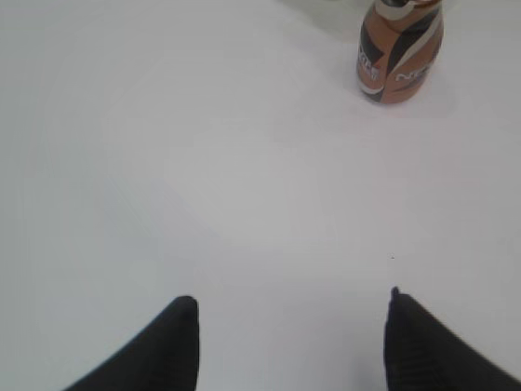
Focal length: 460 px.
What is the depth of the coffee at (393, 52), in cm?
32.2
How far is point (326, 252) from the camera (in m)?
0.384
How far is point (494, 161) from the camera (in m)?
0.379
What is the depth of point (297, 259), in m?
0.386
